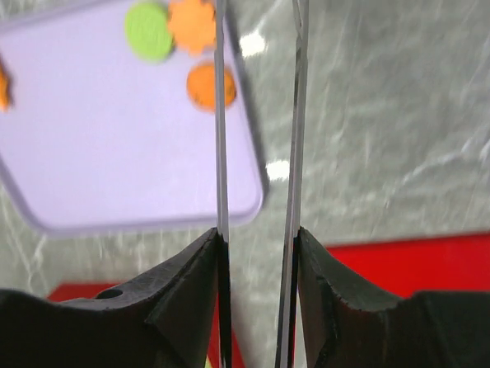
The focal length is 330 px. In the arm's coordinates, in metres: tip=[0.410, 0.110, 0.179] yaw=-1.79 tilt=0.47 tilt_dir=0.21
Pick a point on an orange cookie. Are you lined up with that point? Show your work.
Orange cookie: pixel (193, 16)
Going straight down, the gripper lands at: (303, 139)
Error right in the image ≈ -0.086 m
Error up in the image ≈ 0.098 m
Image right, in the arm's axes = (cos(yaw), sin(yaw)) = (cos(-1.79), sin(-1.79)) = (-0.217, -0.976)
Image up, in the arm's axes = (-sin(yaw), cos(yaw)) = (0.976, -0.217)
Move = error right × image right + error up × image up = -0.086 × (-0.217, -0.976) + 0.098 × (0.976, -0.217) = (0.114, 0.063) m
Goal = tip + move = (0.410, 0.110) + (0.114, 0.063) = (0.524, 0.173) m
Distance to move = √(0.114² + 0.063²) = 0.130 m
Lined up (within 0.02 m)? 0.130 ≥ 0.02, so no
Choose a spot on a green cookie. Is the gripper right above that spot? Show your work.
Green cookie: pixel (149, 37)
Going straight down, the gripper lands at: (303, 139)
Error right in the image ≈ -0.129 m
Error up in the image ≈ 0.084 m
Image right, in the arm's axes = (cos(yaw), sin(yaw)) = (cos(-1.79), sin(-1.79)) = (-0.217, -0.976)
Image up, in the arm's axes = (-sin(yaw), cos(yaw)) = (0.976, -0.217)
Move = error right × image right + error up × image up = -0.129 × (-0.217, -0.976) + 0.084 × (0.976, -0.217) = (0.110, 0.108) m
Goal = tip + move = (0.410, 0.110) + (0.110, 0.108) = (0.520, 0.218) m
Distance to move = √(0.110² + 0.108²) = 0.154 m
Lined up (within 0.02 m)? 0.154 ≥ 0.02, so no
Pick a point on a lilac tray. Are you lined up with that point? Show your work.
Lilac tray: pixel (107, 144)
Going straight down, the gripper lands at: (303, 139)
Error right in the image ≈ -0.201 m
Error up in the image ≈ -0.014 m
Image right, in the arm's axes = (cos(yaw), sin(yaw)) = (cos(-1.79), sin(-1.79)) = (-0.217, -0.976)
Image up, in the arm's axes = (-sin(yaw), cos(yaw)) = (0.976, -0.217)
Move = error right × image right + error up × image up = -0.201 × (-0.217, -0.976) + (-0.014) × (0.976, -0.217) = (0.030, 0.199) m
Goal = tip + move = (0.410, 0.110) + (0.030, 0.199) = (0.440, 0.309) m
Distance to move = √(0.030² + 0.199²) = 0.201 m
Lined up (within 0.02 m)? 0.201 ≥ 0.02, so no
